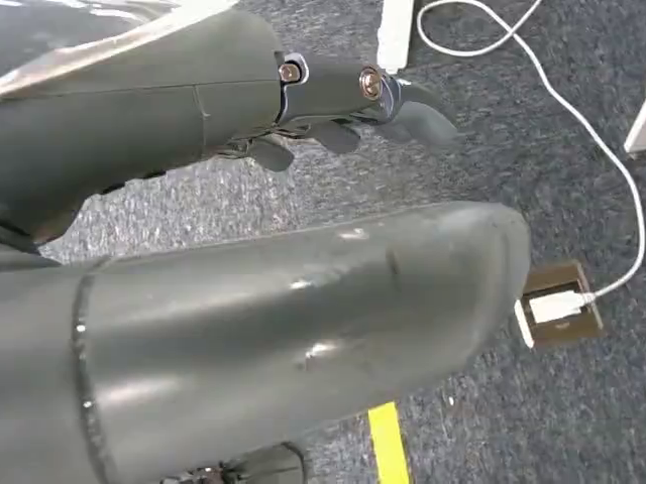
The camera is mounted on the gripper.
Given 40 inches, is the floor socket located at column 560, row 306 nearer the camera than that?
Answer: Yes.
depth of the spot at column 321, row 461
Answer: Roughly 27.0 inches.
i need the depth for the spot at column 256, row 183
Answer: Roughly 32.4 inches.
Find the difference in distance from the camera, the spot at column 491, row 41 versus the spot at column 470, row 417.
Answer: Roughly 6.0 inches.
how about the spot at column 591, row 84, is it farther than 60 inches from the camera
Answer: No.
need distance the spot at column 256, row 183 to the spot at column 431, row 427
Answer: Roughly 20.5 inches.
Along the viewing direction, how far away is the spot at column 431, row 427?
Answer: Roughly 26.2 inches.
